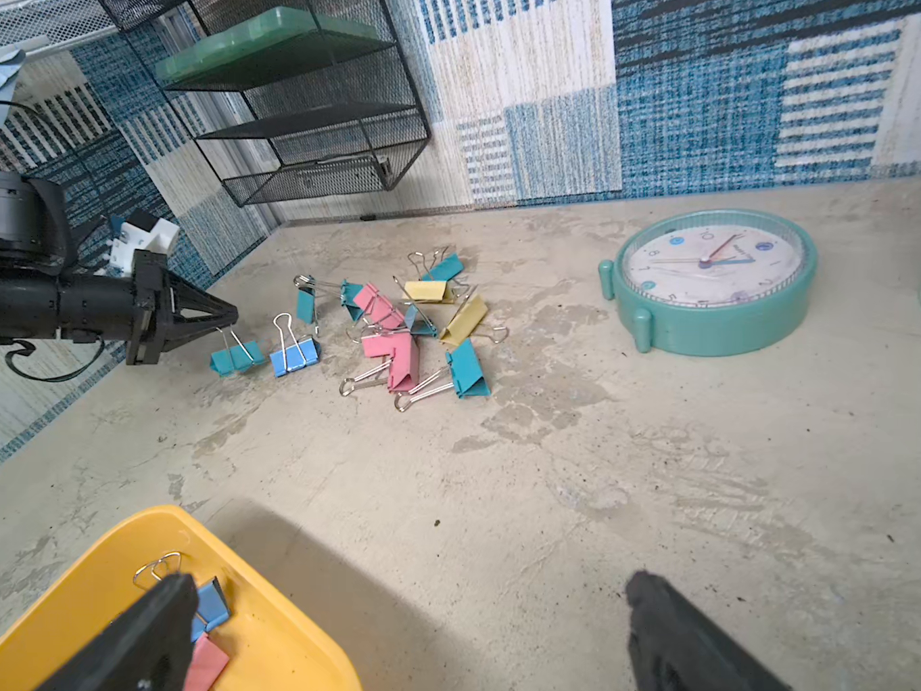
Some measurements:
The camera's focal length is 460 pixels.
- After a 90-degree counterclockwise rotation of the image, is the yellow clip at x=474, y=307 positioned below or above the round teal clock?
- below
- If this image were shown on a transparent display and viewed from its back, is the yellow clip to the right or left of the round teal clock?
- right
